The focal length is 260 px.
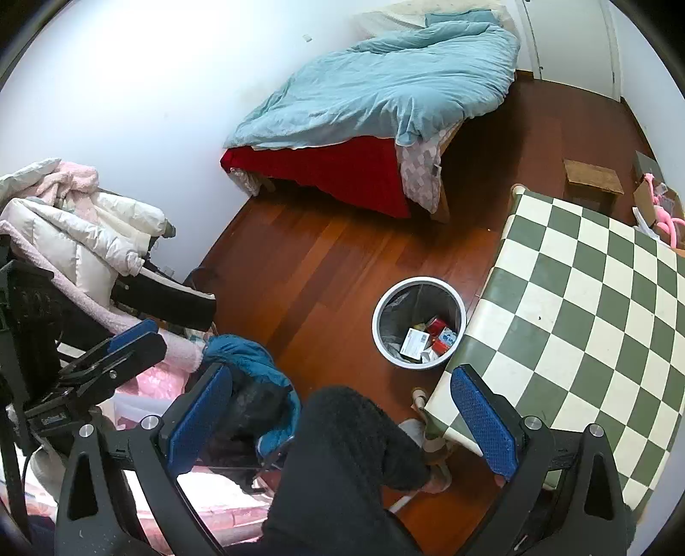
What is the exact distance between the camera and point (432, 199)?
887 mm

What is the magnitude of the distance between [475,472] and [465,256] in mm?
801

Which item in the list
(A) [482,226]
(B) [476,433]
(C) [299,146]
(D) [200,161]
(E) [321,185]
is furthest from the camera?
(D) [200,161]

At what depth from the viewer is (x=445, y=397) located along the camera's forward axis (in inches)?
15.84

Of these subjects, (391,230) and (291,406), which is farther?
(391,230)

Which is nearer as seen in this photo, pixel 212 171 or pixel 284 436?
pixel 284 436

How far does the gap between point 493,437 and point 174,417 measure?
111 millimetres

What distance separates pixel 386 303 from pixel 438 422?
39.7 cm

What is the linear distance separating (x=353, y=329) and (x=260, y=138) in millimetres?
1143

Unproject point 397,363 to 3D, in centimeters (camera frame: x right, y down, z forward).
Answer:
(14.3, 18.2, 63.8)

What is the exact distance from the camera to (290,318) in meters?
1.245

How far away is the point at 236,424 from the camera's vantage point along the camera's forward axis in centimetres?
75.5

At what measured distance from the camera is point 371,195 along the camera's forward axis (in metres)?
1.119

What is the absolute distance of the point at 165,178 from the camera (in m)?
1.432

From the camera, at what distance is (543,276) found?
0.404m

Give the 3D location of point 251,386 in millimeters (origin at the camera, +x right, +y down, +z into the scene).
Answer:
(-300, 322, 821)

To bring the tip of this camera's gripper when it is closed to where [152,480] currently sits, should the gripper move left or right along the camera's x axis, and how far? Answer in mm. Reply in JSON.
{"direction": "left", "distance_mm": 53}

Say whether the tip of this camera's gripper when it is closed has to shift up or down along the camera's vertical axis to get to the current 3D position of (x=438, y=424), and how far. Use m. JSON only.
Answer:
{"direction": "down", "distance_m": 0.188}

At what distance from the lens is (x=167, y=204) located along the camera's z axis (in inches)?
59.99

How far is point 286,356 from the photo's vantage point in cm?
115.4

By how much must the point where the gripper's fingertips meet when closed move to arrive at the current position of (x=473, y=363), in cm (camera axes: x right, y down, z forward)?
(22.8, 8.9, 27.7)

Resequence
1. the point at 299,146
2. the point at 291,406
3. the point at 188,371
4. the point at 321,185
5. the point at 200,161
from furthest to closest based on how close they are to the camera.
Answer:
the point at 200,161, the point at 321,185, the point at 299,146, the point at 291,406, the point at 188,371

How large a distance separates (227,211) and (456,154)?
167.3 cm

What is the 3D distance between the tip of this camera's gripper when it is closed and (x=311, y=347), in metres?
1.017

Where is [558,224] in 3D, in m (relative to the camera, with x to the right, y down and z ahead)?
(0.479, -0.147, 0.423)

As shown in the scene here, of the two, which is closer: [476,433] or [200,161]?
[476,433]

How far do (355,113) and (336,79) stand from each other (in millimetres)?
842
